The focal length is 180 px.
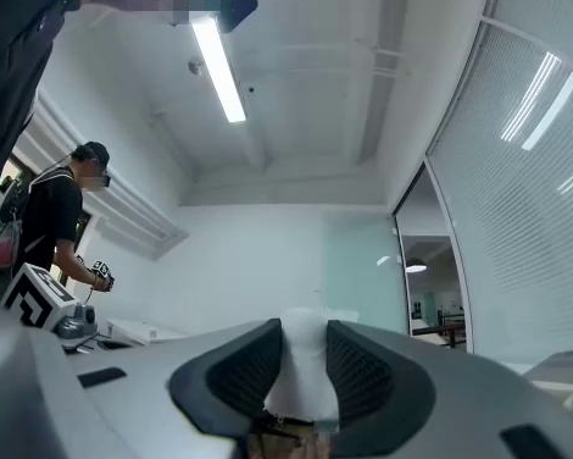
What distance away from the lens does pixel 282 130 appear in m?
2.39

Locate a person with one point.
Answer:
[50, 230]

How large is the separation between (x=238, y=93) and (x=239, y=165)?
1.57 m

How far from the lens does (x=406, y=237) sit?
2.03 metres

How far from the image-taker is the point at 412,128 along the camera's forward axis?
4.370 feet

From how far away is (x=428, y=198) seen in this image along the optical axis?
203.1 centimetres

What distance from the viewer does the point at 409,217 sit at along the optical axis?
2.04m

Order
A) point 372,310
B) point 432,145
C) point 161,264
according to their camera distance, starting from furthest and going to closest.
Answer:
1. point 161,264
2. point 372,310
3. point 432,145

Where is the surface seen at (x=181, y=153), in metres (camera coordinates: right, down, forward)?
(-1.698, -1.212, 2.643)

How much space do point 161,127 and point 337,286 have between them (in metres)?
3.14

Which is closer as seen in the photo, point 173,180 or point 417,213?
point 417,213

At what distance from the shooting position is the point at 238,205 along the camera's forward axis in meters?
2.45

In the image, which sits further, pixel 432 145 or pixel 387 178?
pixel 387 178

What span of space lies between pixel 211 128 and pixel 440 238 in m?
3.47

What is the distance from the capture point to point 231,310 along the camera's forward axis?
74.47 inches

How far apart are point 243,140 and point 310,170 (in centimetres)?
104.9

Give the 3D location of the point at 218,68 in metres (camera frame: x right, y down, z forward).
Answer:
(-0.590, -1.336, 1.221)

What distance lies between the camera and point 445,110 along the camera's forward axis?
832 mm
